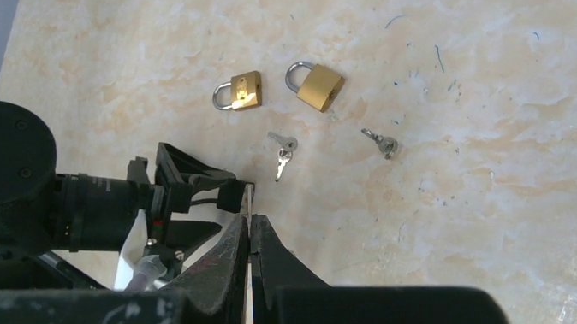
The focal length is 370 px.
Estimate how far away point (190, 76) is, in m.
0.439
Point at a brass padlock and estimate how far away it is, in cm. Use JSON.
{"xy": [321, 86], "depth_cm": 34.1}
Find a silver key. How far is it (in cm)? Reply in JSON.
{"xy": [288, 142], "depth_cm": 36.3}
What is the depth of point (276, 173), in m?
0.367
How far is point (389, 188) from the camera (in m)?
0.313
